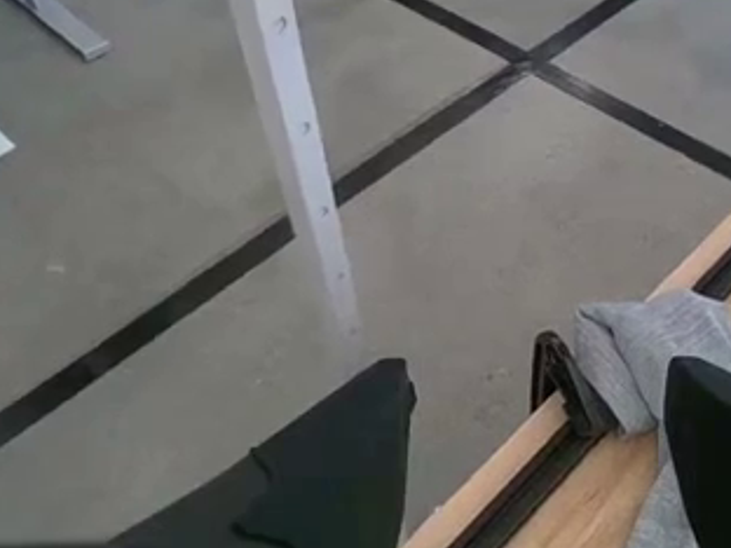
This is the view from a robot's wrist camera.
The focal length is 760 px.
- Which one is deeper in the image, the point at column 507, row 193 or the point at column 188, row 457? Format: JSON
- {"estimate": "point at column 507, row 193"}
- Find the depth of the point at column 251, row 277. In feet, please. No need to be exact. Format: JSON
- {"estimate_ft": 6}
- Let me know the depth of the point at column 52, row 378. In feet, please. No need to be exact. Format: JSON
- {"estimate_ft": 5}
